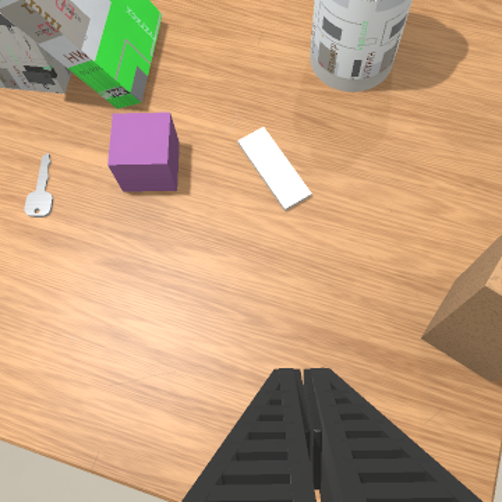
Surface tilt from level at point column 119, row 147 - 0°
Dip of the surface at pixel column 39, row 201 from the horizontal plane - 1°
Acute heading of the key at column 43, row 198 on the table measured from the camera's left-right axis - 88°
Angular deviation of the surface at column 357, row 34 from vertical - 0°
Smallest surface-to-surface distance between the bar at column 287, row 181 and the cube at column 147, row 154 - 42mm
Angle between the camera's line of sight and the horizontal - 70°
